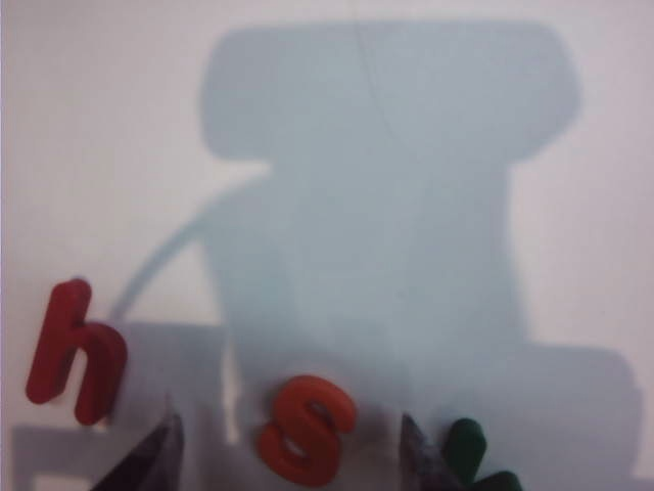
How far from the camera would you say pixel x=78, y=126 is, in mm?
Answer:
about 113 mm
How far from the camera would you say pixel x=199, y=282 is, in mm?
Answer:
about 112 mm
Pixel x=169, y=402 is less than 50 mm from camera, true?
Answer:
no
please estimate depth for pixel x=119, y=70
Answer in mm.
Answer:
about 111 mm
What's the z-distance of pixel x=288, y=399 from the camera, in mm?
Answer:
about 107 mm
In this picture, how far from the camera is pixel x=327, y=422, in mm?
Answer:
about 108 mm
